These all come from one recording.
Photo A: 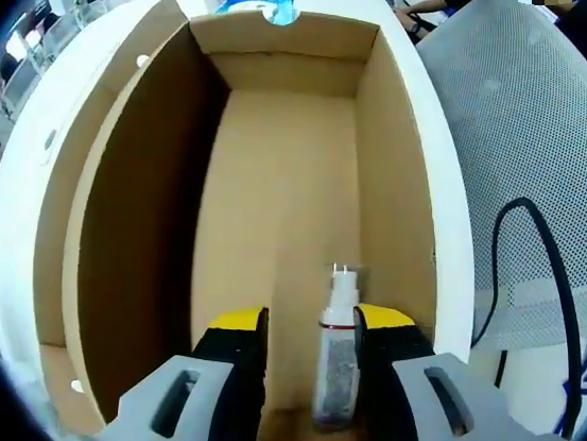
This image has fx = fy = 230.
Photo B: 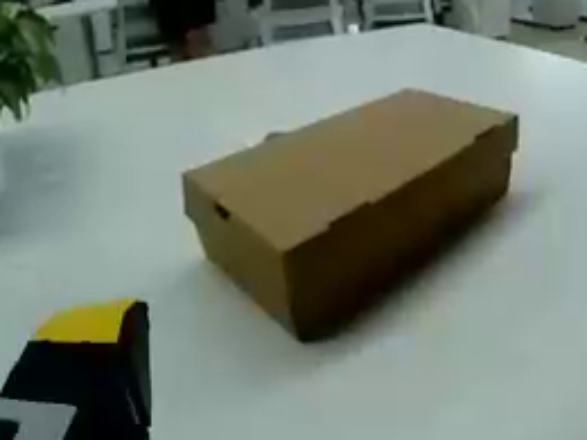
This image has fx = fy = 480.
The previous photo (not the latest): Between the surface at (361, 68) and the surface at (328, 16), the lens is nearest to the surface at (328, 16).
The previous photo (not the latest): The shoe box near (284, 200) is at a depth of 16.8 centimeters.
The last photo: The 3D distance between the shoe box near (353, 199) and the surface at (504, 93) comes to 53.4 centimeters.
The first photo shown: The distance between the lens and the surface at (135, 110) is 9.4 centimeters.
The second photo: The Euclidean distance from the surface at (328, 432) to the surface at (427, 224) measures 20.0 centimeters.
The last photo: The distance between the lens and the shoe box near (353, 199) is 34.7 centimeters.
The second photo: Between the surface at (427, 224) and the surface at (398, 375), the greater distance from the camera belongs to the surface at (427, 224).
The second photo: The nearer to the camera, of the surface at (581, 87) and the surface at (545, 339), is the surface at (545, 339).
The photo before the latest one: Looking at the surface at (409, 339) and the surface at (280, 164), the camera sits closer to the surface at (409, 339).
